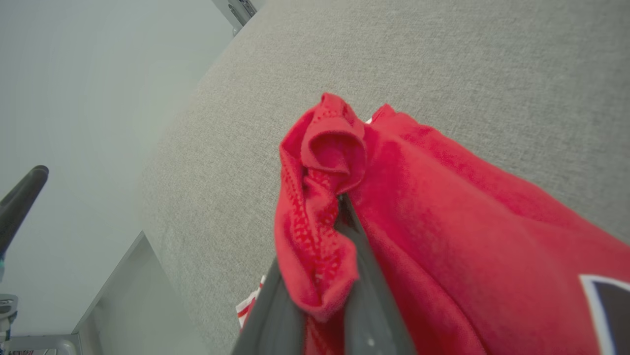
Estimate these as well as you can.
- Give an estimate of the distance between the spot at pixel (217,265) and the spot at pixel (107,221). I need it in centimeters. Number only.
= 79.3
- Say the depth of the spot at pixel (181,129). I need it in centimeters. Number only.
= 37.3
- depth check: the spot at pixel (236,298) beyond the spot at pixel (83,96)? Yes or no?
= no
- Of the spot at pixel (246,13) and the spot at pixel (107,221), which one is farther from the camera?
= spot at pixel (246,13)
